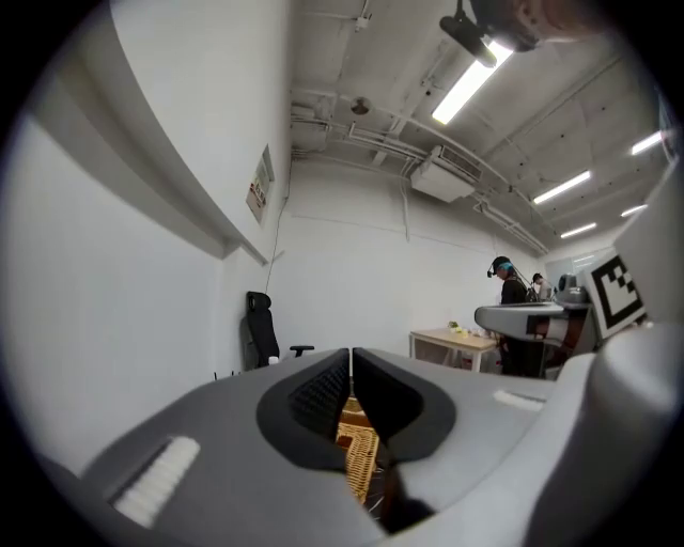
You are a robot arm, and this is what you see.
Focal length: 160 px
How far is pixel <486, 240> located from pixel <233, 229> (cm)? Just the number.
411.0

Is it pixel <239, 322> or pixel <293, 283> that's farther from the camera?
pixel <293, 283>

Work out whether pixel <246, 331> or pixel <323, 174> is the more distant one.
pixel <323, 174>

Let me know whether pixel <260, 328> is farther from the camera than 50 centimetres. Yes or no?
Yes.

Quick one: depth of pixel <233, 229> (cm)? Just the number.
79.9

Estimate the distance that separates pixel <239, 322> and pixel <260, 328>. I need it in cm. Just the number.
16.1

